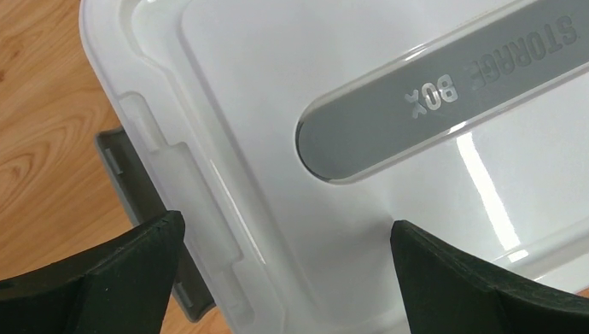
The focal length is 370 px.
Q: What's the distance to the point at (259, 286) from the camera position?
A: 149 mm
Q: How far is the point at (492, 90) away from the point at (492, 245)?
A: 62 mm
Q: Judge whether the point at (472, 185) lies more than 300 mm away from the camera.
A: Nope
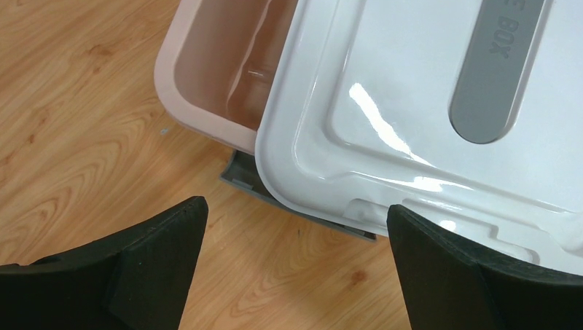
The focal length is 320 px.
Q: What's the distance to the point at (135, 89) from the camera position?
A: 324 mm
Q: How far is the point at (426, 156) away from the point at (552, 264)?
A: 89 mm
Q: Judge whether the point at (527, 172) lies more than 300 mm away from the camera.
A: Nope
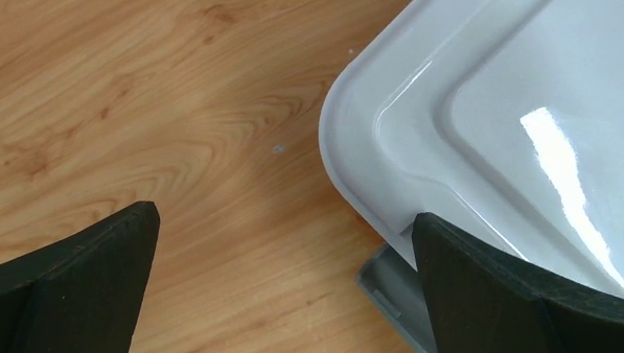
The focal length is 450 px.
Q: What's the distance to the point at (594, 310) from the camera position?
A: 76 mm
Q: How far is the point at (471, 48) away from the point at (138, 254)?
A: 125 mm
Q: Judge whether the point at (133, 124) lies more than 100 mm away from the camera.
A: Yep
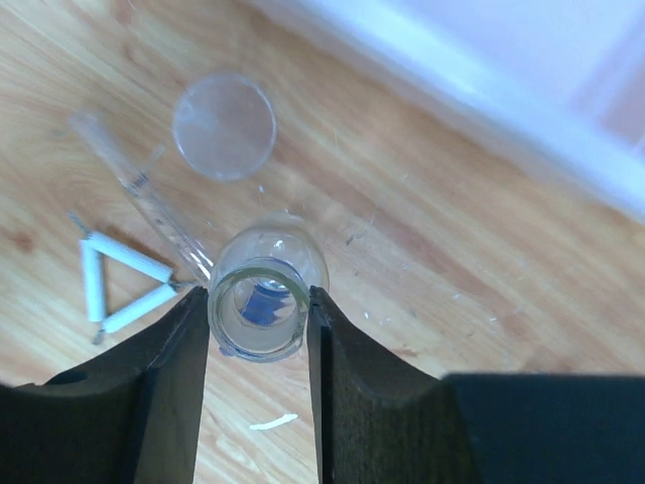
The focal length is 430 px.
Q: What's the distance to the point at (350, 390) from the camera position?
A: 68 mm
Q: How far is the point at (36, 154) away from the point at (73, 163)?
A: 24 mm
Q: Judge whether the point at (277, 381) lies more than 580 mm away from the camera.
A: Nope
